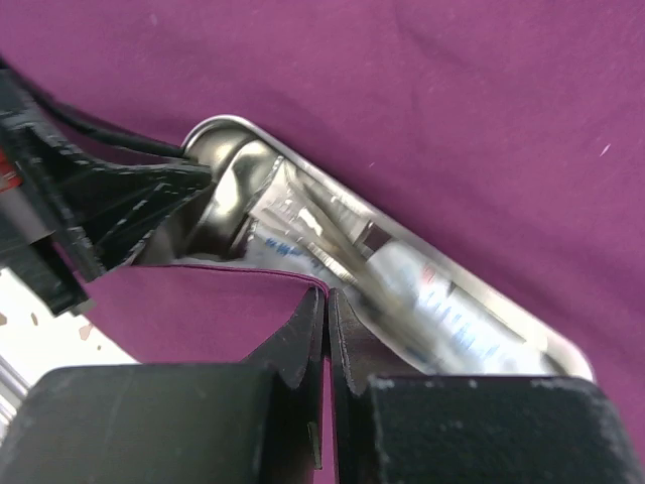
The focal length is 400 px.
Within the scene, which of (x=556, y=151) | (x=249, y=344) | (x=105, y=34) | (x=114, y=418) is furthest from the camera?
(x=105, y=34)

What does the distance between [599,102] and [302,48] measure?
0.523 feet

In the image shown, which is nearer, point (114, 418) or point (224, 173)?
point (114, 418)

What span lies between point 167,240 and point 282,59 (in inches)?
5.20

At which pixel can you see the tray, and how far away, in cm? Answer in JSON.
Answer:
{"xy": [423, 264], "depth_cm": 21.7}

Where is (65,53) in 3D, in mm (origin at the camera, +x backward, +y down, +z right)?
(-279, -138, -189)

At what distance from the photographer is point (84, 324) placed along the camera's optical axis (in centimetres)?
32.4

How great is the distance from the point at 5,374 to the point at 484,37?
46.9 centimetres

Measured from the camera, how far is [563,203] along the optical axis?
20.6 centimetres

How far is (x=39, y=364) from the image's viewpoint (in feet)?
1.144

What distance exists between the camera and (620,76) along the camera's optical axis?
0.618ft

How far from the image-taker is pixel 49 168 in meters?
0.141

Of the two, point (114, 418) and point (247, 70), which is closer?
point (114, 418)

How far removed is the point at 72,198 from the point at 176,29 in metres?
0.149

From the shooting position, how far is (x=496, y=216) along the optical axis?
21.6cm

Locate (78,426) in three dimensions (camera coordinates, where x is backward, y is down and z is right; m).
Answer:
(-0.031, 0.014, -0.020)

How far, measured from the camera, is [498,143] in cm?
20.9

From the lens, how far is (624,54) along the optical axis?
187 millimetres
